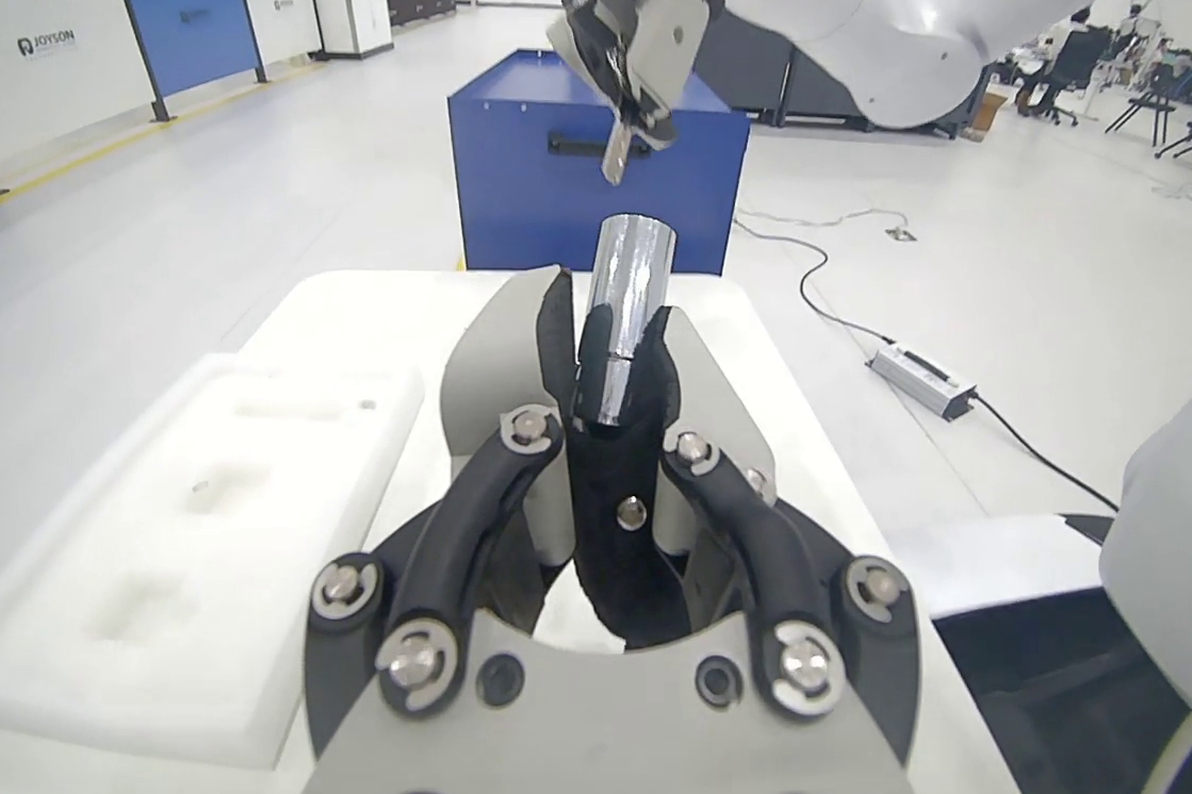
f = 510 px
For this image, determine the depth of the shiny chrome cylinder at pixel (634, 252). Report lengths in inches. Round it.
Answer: 5 in
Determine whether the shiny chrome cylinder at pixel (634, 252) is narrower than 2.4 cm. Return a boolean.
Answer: True
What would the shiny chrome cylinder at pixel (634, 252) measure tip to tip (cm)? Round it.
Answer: 5 cm
